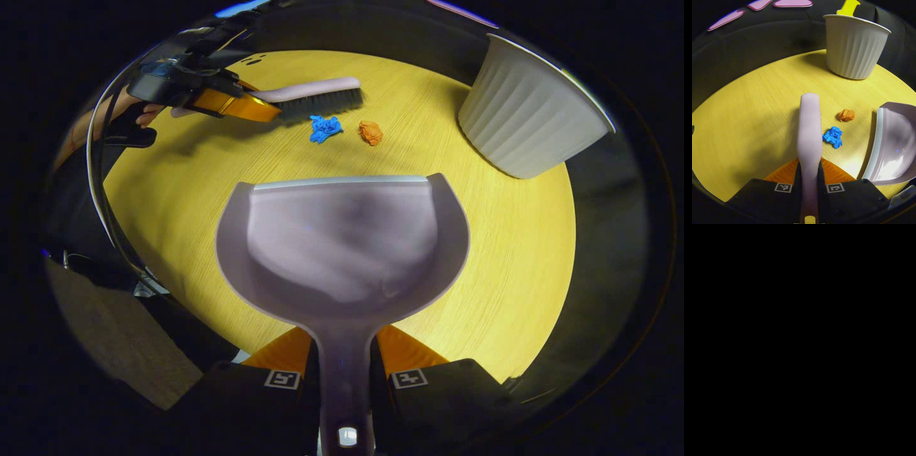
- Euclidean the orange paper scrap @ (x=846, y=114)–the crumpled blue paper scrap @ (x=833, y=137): 0.06 m
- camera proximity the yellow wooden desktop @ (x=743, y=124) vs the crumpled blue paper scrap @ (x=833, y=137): the crumpled blue paper scrap
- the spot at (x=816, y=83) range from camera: 0.26 m
